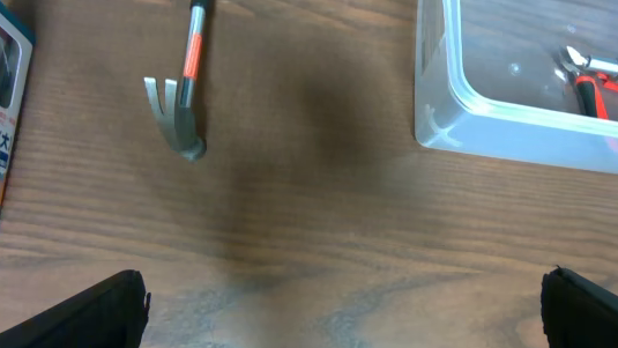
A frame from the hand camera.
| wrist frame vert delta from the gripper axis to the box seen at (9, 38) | 3.6 cm up. |
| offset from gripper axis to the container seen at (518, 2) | 14.4 cm right, then 4.8 cm up. |
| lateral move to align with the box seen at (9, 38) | 21.4 cm left. |
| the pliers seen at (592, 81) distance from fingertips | 28.8 cm. |
